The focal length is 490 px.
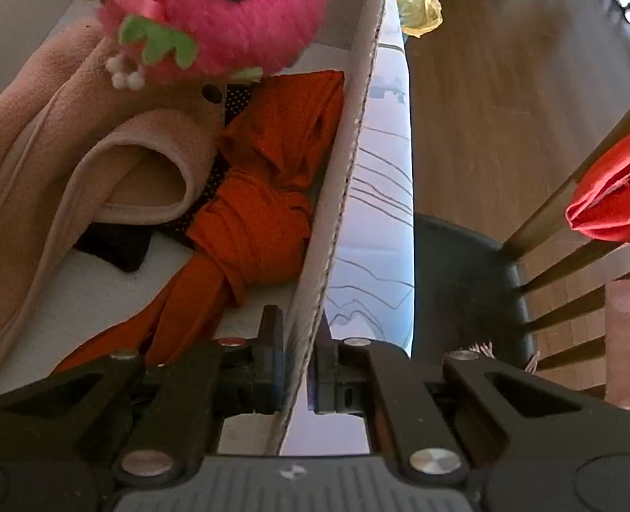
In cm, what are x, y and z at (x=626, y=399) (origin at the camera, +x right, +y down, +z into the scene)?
(46.2, 22.8, 58.7)

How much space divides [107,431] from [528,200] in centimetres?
152.4

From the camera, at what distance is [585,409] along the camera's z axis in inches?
2.56

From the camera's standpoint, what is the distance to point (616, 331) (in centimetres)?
62.3

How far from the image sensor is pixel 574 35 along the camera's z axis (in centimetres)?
181.1

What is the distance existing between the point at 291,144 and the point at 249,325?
0.09m

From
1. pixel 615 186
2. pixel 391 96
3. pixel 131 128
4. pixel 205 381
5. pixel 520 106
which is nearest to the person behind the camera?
pixel 205 381

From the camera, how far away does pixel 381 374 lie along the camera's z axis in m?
0.08

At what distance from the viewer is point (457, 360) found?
8.3 cm

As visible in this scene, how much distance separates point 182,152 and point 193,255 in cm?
6.2

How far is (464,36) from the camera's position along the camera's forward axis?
5.481ft

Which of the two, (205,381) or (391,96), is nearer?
(205,381)

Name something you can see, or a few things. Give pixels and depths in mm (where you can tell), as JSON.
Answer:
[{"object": "orange-red cloth", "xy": [270, 182], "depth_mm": 241}, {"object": "pink fleece garment", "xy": [33, 211], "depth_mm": 204}, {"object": "open cardboard box", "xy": [348, 130]}, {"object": "plush strawberry", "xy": [220, 4]}]

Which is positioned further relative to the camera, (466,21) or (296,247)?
(466,21)

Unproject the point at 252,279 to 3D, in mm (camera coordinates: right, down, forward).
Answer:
(-30, 12, 235)

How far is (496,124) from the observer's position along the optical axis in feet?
4.95

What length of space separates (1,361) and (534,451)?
23.3 centimetres

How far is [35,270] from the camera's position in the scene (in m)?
0.21
